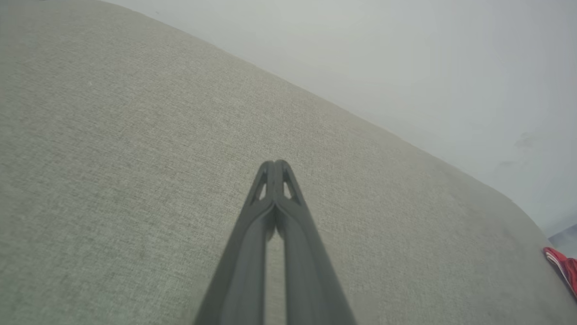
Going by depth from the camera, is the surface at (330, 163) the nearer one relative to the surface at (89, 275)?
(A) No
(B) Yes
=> (A)
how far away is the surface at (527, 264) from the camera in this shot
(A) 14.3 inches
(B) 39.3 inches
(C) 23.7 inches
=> (A)
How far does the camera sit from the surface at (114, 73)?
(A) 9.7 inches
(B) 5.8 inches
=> (A)
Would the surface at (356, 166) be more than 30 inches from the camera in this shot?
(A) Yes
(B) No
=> (B)
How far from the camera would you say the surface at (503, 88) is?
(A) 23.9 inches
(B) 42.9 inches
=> (A)
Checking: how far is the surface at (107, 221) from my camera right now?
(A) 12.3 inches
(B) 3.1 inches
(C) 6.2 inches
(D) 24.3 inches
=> (C)
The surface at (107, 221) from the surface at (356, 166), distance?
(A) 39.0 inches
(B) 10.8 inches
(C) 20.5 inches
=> (B)
